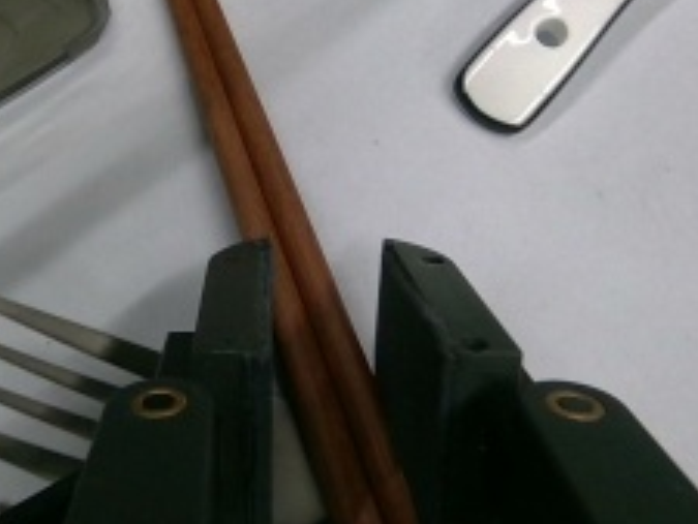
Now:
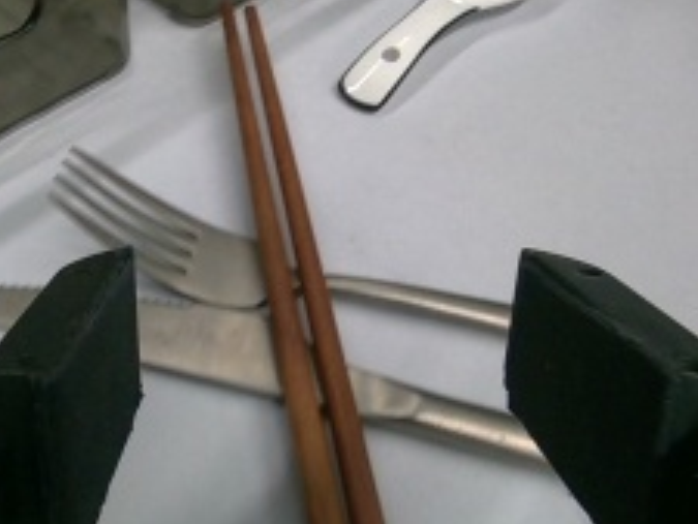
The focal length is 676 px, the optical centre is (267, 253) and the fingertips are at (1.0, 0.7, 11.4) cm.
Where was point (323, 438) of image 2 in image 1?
out of view
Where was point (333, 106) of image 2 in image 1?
[445, 119]
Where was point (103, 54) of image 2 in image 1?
[66, 14]
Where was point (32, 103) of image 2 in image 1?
out of view
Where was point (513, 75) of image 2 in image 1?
out of view
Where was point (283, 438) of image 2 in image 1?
out of view
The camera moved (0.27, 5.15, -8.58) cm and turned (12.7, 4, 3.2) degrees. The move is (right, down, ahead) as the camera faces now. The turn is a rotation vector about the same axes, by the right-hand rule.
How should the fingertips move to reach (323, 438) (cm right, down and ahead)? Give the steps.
Same point in image 1: out of view, so can't triangulate
Estimated depth ≈ 15.1 cm
Right of the camera = (x − centre x) × depth ÷ focal length = (323 − 267) × 15.1 ÷ 676 = 1.3 cm
Down from the camera = (y − centre y) × depth ÷ focal length = (438 − 253) × 15.1 ÷ 676 = 4.1 cm
Offset = (right, down, depth) − fingertips = (1.3, 4.1, 15.1) − (1.0, 0.7, 11.4) = (0.3, 3.4, 3.7) cm
Between the fingers? no
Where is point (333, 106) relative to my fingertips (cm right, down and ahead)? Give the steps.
Same point in image 1: (445, 119)
Lens distortion: small
Without the rotation = (445, 119) rotated by (-12.7, -4, -3.2) degrees = (389, 263)
Shift in y = 263 − 106 = 157 px
Pixels from centre = 263 − 253 = 10 px
Depth = (focal length × move down − pixels from centre × move ahead) ÷ shift = (676 × 5.15 − 10 × (-8.58)) ÷ 157 = (3481.4 − (-85.8)) ÷ 157 = 3567.2 ÷ 157 = 22.7 cm
Right of the camera = (x − centre x) × depth ÷ focal length = (333 − 267) × 22.7 ÷ 676 = 2.2 cm
Down from the camera = (y − centre y) × depth ÷ focal length = (106 − 253) × 22.7 ÷ 676 = -4.9 cm
Offset = (right, down, depth) − fingertips = (2.2, -4.9, 22.7) − (1.0, 0.7, 11.4) = (1.2, -5.6, 11.3) cm
Between the fingers? no
